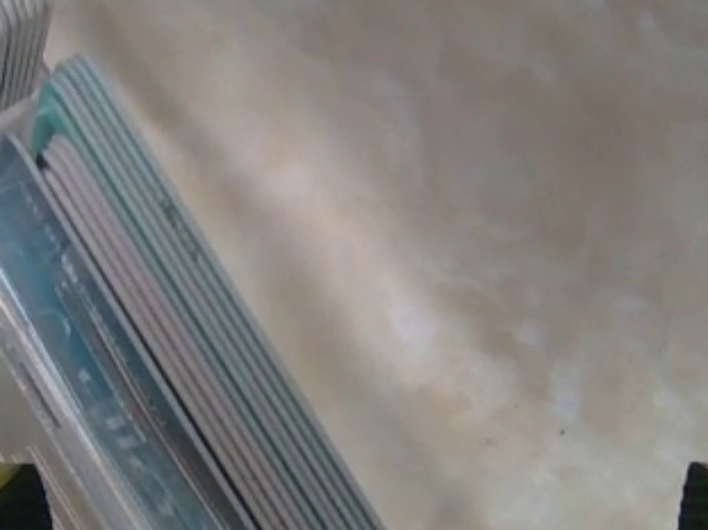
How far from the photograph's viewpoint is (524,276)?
20.4cm

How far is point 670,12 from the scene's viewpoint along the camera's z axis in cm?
20.7

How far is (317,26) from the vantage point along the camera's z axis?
20.1 centimetres

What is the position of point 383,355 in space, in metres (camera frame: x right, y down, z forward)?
(0.007, 0.020, 0.201)

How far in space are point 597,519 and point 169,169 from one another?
0.402ft

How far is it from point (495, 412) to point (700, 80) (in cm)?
9.1

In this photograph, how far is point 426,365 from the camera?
0.202 meters

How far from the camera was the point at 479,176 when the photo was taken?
203 mm

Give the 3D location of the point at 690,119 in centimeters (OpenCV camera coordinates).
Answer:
(7.9, -3.4, 20.7)

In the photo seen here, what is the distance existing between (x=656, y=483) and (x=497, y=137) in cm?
8.5

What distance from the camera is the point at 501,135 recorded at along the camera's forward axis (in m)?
0.204

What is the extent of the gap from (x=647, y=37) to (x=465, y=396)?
3.71 inches

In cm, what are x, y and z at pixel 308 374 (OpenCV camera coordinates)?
(-1.0, 2.4, 20.0)

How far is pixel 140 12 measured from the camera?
0.652 feet

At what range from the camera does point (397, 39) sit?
203mm

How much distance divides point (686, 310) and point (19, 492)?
6.29 inches

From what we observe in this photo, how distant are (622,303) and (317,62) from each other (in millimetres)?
89

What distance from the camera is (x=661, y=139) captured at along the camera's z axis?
206mm
